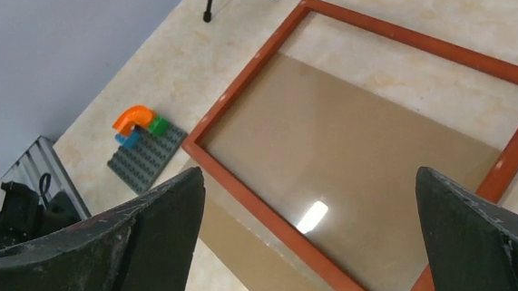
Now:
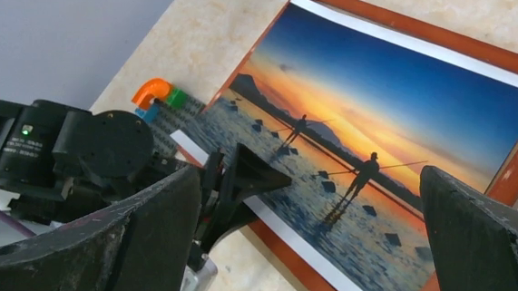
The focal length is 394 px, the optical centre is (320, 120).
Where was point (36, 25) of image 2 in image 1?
[17, 47]
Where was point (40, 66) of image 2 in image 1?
[17, 87]
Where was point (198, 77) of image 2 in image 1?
[180, 106]
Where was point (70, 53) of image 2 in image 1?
[49, 75]
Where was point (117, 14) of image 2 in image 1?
[100, 39]
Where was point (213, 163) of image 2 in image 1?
hidden
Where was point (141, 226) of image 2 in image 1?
on the gripper
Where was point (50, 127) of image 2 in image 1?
moved
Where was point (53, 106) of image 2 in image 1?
moved
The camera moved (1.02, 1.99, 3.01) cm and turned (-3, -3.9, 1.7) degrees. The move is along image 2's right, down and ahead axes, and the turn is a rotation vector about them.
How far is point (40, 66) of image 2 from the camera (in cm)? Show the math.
Match in image 1: (17, 87)
Lens distortion: small
Corrected for the turn = (17, 87) rotated by (3, 3.9, -1.7) degrees = (55, 76)
Shift in x = 55 - 40 = 15 px
Pixels from centre = 55 - 320 = -265 px
Depth = (focal length * move right - pixels from centre * move ahead) / shift = (394 * 1.02 - (-265) * 3.01) / 15 = (401.88 - (-797.65)) / 15 = 1199.53 / 15 = 80.0 cm
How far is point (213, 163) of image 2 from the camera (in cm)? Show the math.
Match in image 1: hidden, so can't triangulate
Estimated depth ~ 41.7 cm
